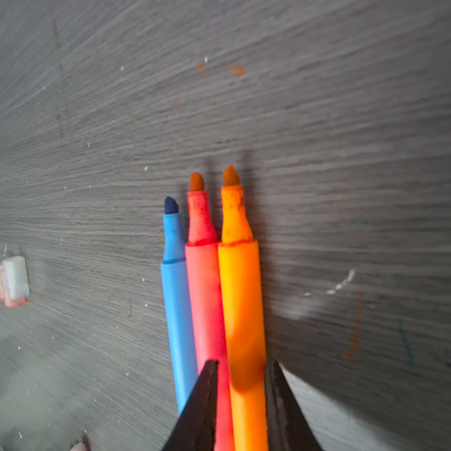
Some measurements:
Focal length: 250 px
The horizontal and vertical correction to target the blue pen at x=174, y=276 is 0.03 meters to the left and 0.02 meters up.
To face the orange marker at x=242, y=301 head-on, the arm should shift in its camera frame up.
